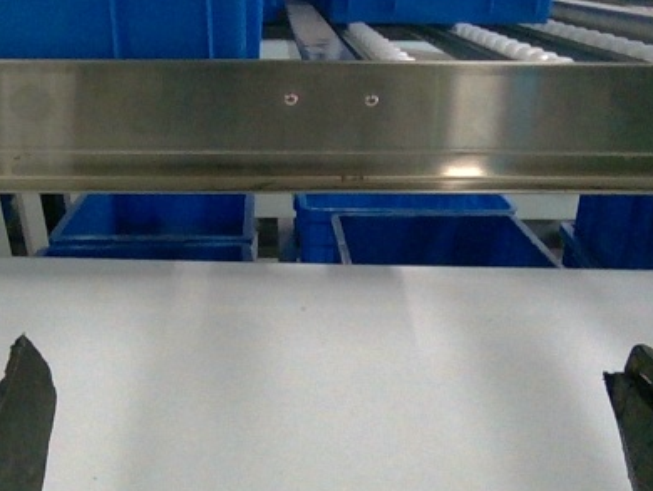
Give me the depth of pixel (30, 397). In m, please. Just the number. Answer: 0.093
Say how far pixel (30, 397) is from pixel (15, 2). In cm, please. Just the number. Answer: 43.2
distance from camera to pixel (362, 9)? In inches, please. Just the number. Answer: 37.3
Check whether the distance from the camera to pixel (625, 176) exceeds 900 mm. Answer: No.
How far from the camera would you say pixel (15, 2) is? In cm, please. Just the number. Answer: 44.2
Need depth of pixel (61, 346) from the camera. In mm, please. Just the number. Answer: 481
